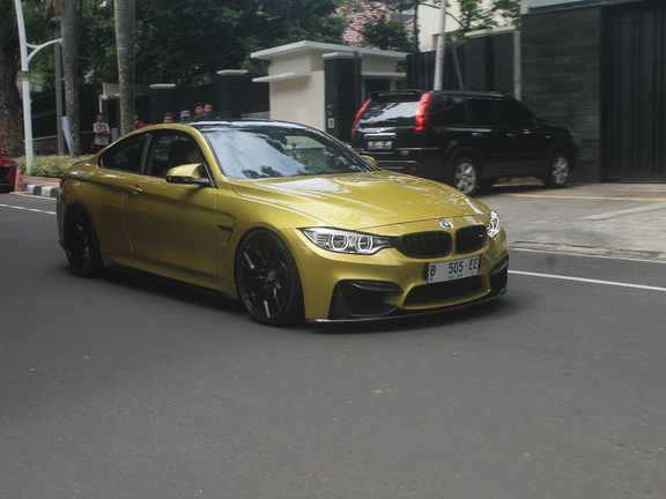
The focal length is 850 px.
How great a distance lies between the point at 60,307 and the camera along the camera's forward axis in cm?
675

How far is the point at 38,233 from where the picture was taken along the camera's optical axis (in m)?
11.7

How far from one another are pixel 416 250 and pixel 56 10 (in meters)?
26.3

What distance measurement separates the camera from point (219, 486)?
331 centimetres

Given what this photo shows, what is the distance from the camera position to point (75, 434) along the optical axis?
3905 millimetres

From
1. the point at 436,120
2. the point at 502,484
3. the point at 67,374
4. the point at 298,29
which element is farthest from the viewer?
the point at 298,29

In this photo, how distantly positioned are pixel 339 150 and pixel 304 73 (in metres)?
16.9

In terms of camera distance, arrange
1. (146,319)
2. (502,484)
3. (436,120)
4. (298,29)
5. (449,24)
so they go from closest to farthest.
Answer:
(502,484)
(146,319)
(436,120)
(298,29)
(449,24)

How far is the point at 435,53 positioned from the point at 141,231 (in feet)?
49.1

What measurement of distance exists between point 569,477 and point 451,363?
160cm

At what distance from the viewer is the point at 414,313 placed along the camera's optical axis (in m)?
5.56

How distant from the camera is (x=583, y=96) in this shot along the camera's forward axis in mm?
16560

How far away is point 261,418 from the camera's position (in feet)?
13.3

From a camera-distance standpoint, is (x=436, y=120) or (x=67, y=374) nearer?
(x=67, y=374)

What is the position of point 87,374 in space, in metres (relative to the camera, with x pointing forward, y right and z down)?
(4.88, -1.41, 0.72)

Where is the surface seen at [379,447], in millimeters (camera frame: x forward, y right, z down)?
(3651, 200, 849)

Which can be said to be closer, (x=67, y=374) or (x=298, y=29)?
(x=67, y=374)

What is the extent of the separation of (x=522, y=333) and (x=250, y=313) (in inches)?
74.0

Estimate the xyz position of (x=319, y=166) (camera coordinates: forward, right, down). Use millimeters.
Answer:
(6828, -106, -662)

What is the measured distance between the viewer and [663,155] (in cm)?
1582

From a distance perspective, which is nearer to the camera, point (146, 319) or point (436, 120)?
point (146, 319)

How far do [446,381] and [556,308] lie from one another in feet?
6.83

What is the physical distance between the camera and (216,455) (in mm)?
3612
